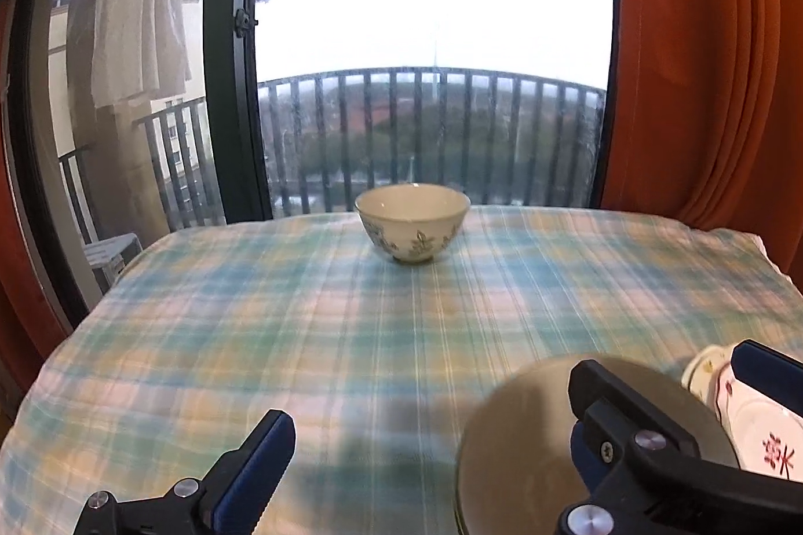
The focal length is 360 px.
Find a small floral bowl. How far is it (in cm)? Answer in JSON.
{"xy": [412, 223], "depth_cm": 33.3}
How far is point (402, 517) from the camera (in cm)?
17.9
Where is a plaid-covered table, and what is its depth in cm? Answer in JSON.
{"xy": [369, 327], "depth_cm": 31.1}
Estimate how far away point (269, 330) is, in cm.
30.4
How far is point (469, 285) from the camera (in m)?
0.368
